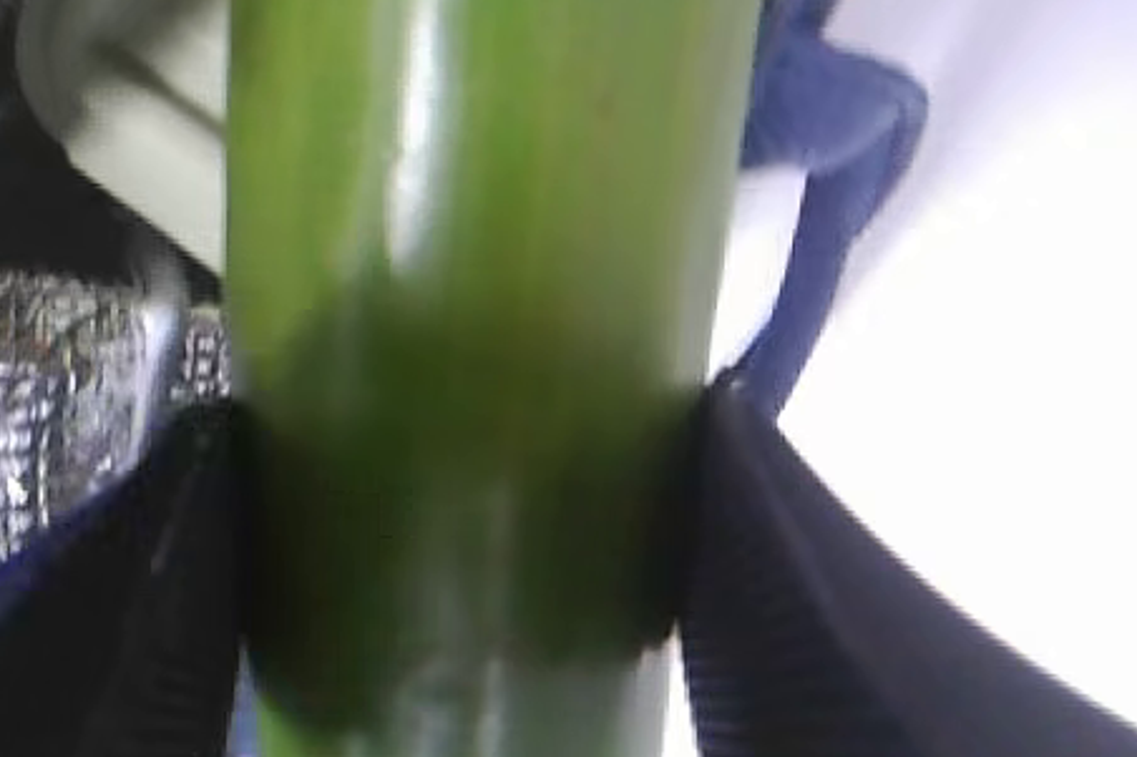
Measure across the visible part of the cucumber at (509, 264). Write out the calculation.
Real size ≈ 4.4 cm
Opposite edges: (228, 232), (718, 289)
Size in pixels = √((718 − 228)² + (289 − 232)²) = 493 px
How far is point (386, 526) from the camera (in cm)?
10.4
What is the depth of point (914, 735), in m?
0.067
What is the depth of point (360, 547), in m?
0.105
